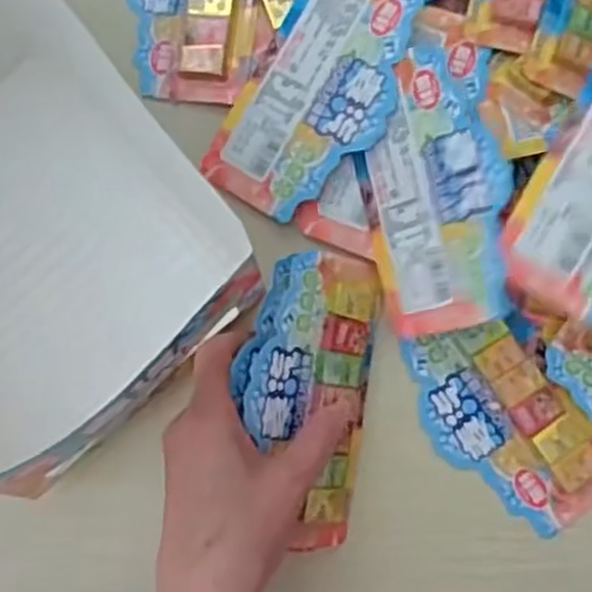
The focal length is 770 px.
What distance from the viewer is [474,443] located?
0.422 m

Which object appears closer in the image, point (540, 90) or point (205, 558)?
point (205, 558)

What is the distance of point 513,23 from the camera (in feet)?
1.367

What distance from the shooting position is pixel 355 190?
423mm

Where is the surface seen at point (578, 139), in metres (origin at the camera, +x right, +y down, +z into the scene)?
(0.131, -0.073, 0.357)

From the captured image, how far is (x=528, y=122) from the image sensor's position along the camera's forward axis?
41.7 centimetres

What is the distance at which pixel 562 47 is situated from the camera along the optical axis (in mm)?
412

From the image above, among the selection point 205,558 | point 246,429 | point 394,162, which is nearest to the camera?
point 205,558

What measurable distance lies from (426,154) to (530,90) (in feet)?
0.248

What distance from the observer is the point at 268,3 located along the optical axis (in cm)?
42.7

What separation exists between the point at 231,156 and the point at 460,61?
0.139 meters

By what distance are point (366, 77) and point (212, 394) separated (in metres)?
0.185

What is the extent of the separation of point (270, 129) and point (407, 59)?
0.082m

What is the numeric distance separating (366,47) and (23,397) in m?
0.271

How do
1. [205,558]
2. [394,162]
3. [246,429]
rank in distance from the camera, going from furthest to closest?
1. [394,162]
2. [246,429]
3. [205,558]

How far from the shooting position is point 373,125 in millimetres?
406

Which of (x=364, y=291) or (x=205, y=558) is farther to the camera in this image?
(x=364, y=291)

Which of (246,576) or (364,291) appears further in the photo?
(364,291)

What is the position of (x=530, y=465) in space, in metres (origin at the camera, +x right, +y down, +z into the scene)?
(0.124, 0.089, 0.423)

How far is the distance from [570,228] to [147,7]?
0.872 feet

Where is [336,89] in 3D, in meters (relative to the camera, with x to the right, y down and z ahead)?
(0.022, -0.112, 0.410)

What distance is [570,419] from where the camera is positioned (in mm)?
417

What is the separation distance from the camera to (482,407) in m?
0.424
